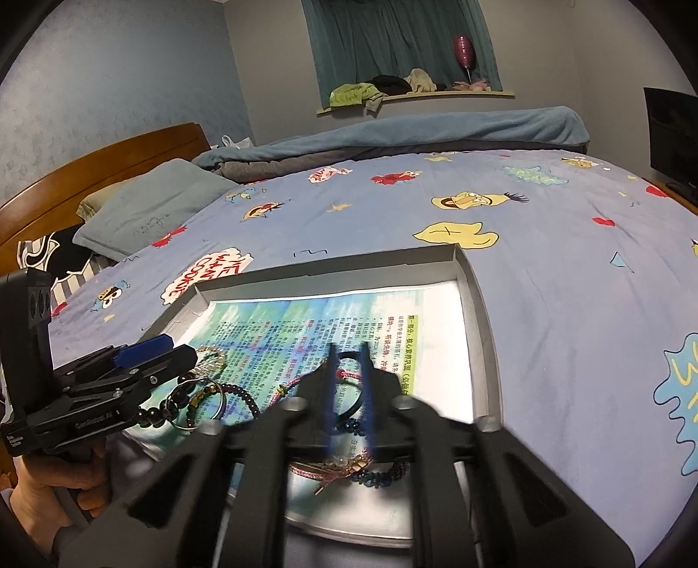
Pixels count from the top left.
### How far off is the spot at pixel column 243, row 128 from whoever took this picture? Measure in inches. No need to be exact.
I'd say 77 inches.

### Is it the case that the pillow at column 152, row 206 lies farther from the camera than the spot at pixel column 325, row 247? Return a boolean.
true

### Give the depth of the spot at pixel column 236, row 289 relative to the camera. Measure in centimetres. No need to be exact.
I'd estimate 28 centimetres.

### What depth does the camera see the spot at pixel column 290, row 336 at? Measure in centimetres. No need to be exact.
Its depth is about 21 centimetres.

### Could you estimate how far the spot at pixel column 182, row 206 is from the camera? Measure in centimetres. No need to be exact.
Roughly 84 centimetres from the viewpoint.

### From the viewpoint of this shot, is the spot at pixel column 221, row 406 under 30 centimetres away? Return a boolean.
true

